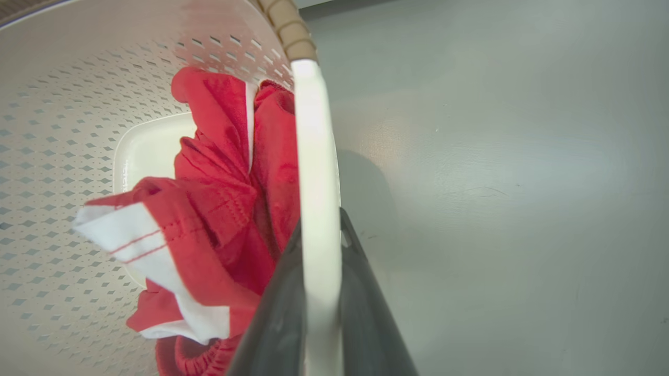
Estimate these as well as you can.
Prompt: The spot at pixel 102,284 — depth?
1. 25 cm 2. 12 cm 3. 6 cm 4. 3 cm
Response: 1. 25 cm

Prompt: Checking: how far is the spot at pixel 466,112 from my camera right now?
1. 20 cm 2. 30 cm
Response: 1. 20 cm

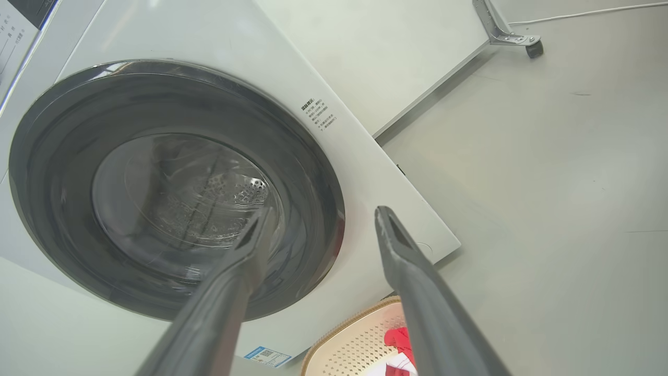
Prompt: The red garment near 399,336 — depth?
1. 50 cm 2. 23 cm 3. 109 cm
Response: 1. 50 cm

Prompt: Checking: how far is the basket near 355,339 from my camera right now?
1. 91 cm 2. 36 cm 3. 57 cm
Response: 3. 57 cm

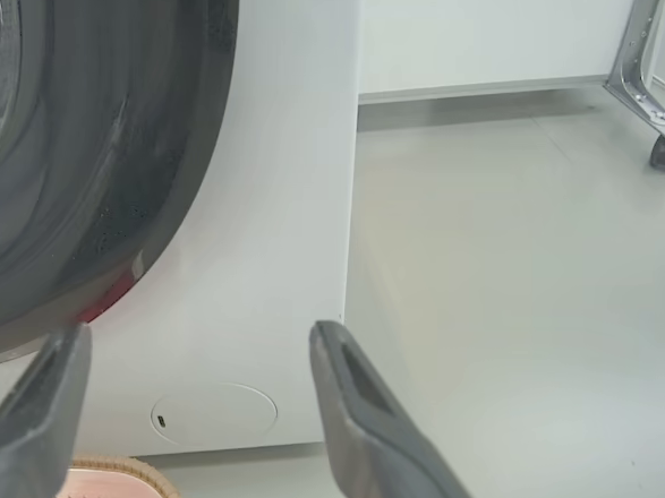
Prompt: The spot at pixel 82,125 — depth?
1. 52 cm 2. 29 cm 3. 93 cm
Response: 2. 29 cm

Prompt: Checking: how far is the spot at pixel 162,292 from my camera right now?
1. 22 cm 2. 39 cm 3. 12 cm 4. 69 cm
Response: 2. 39 cm

